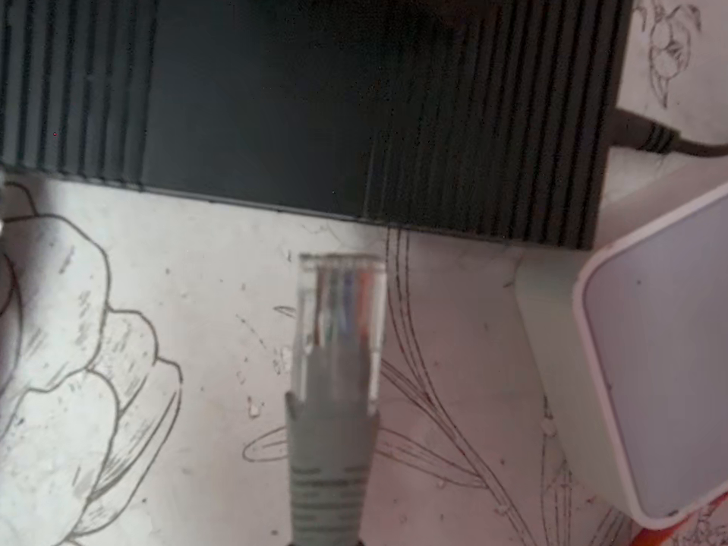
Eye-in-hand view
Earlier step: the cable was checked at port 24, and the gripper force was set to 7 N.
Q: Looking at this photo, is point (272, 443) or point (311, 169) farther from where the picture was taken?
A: point (272, 443)
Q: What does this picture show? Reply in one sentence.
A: A grey network cable with a clear plug is held near a black ribbed box, with a pale rounded box to the right, all over a white surface with line-drawn flowers.
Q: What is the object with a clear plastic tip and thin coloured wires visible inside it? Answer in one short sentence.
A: It is the plug of a network cable.
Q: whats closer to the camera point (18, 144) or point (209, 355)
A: point (18, 144)
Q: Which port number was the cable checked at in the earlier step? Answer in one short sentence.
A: The cable was checked at port 24.
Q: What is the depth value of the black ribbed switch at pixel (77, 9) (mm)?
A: 79 mm
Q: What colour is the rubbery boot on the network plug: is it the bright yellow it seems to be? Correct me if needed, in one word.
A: Grey
